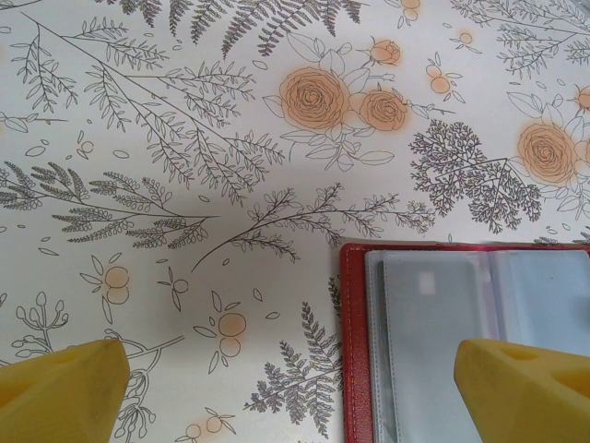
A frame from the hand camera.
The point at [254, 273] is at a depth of 0.18 m.
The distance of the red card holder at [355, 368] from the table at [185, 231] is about 0.11 m.
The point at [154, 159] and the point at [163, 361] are 0.10 m apart.
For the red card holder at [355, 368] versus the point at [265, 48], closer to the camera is the red card holder at [355, 368].
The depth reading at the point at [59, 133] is 0.18 m.
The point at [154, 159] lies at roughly 0.18 m from the camera.
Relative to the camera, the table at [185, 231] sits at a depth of 0.18 m.
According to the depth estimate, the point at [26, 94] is 0.18 m from the camera.
